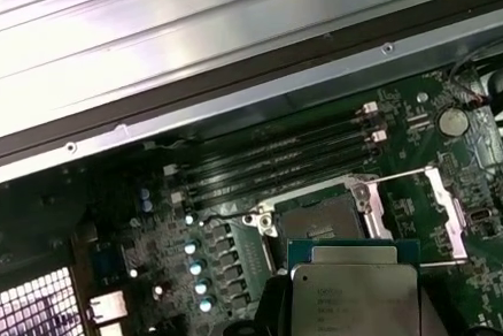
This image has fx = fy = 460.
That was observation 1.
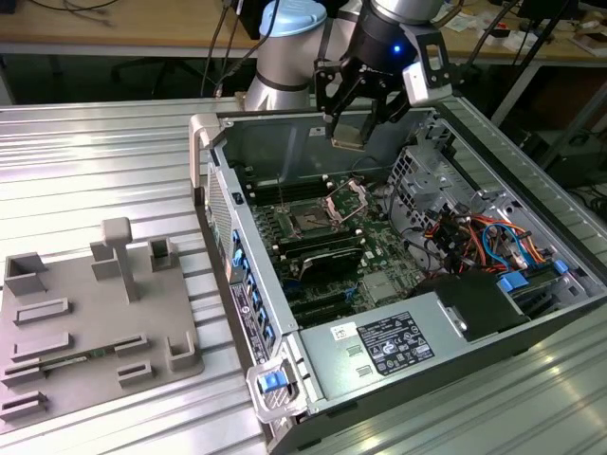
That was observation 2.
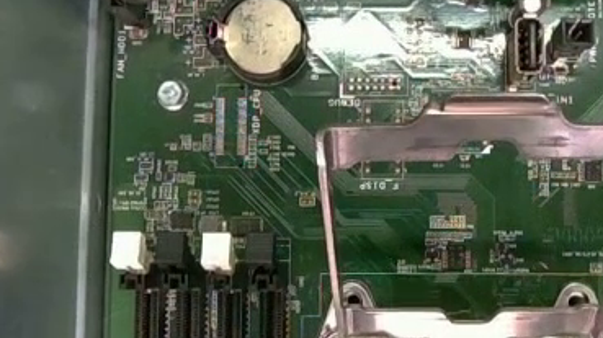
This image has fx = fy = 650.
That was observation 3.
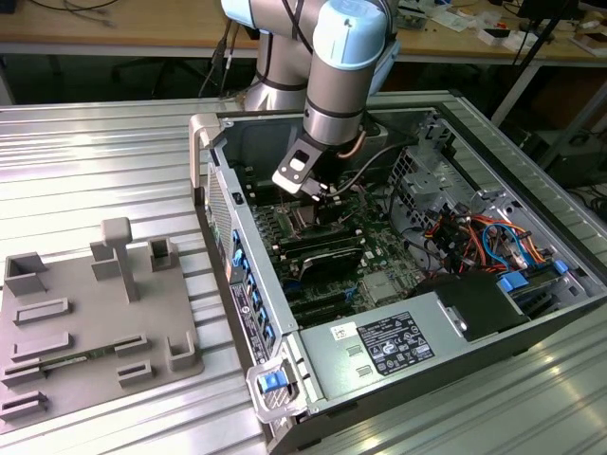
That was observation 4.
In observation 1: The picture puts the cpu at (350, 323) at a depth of 0.14 m.
